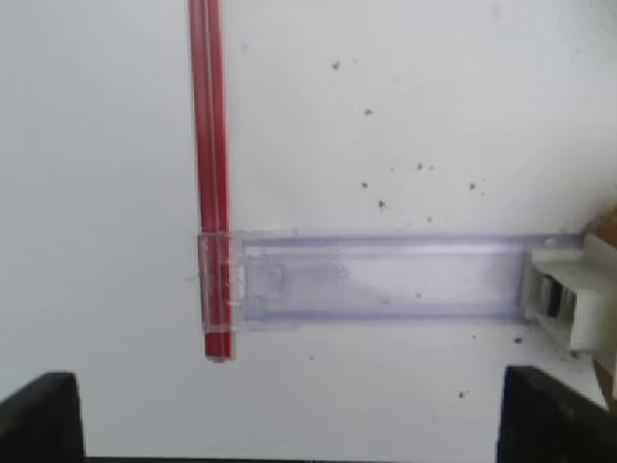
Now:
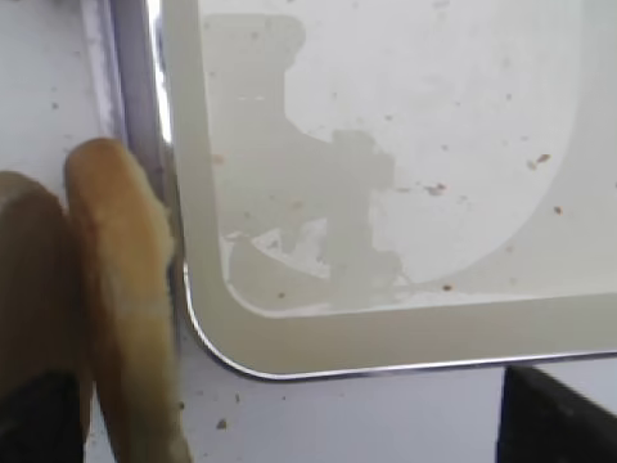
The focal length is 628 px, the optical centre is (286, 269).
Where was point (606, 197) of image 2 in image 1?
out of view
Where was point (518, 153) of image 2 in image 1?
out of view
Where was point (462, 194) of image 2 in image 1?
out of view
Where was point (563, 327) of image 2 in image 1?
out of view
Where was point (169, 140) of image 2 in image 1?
out of view
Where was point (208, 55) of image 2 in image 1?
out of view
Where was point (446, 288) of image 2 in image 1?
out of view
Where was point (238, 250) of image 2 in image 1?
out of view
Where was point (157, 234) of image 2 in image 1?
out of view
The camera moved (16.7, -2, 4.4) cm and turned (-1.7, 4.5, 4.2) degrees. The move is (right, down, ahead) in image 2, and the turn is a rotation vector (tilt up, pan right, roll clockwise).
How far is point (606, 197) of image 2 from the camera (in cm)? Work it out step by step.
In image 1: out of view, so can't triangulate
Depth ~ 20.3 cm
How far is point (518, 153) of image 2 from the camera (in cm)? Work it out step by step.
In image 1: out of view, so can't triangulate
Depth ~ 19.7 cm
